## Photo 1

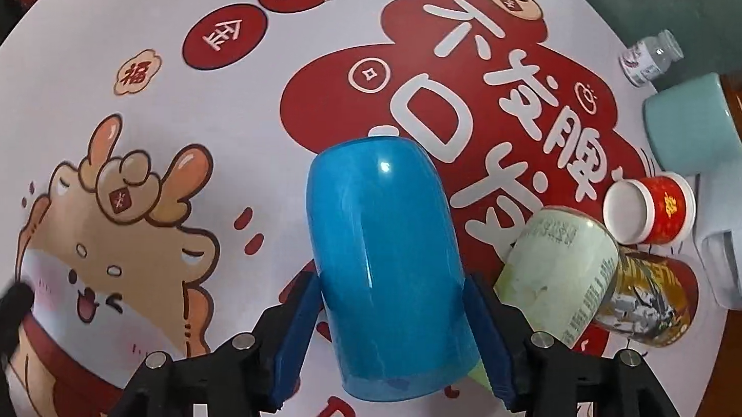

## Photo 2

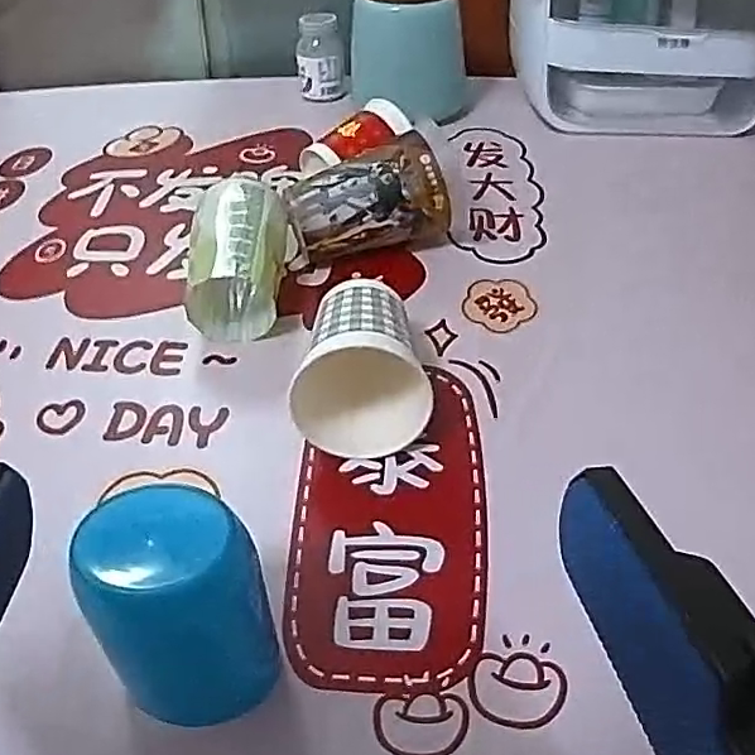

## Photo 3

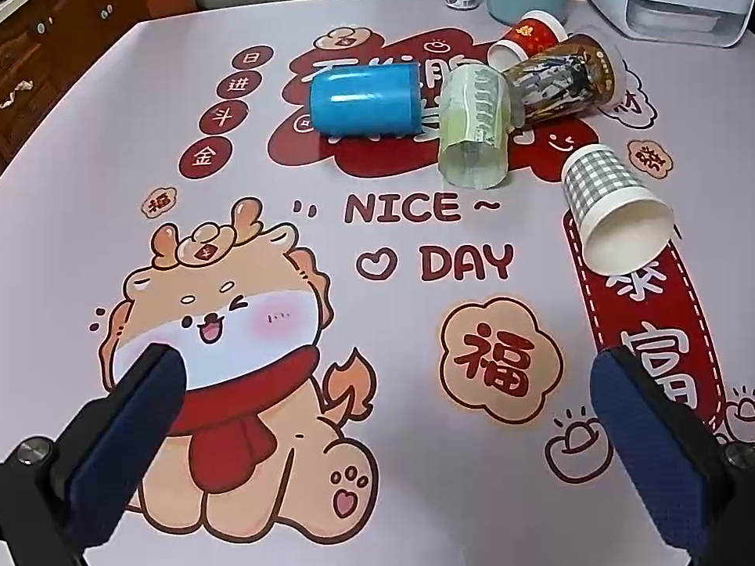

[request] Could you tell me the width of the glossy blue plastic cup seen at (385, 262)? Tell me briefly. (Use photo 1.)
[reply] In reality, the glossy blue plastic cup seen at (385, 262) is 0.053 m wide.
